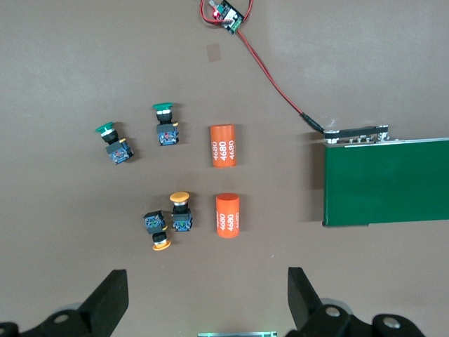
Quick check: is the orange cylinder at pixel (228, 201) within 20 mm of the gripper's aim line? no
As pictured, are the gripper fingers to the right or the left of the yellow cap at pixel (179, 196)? right
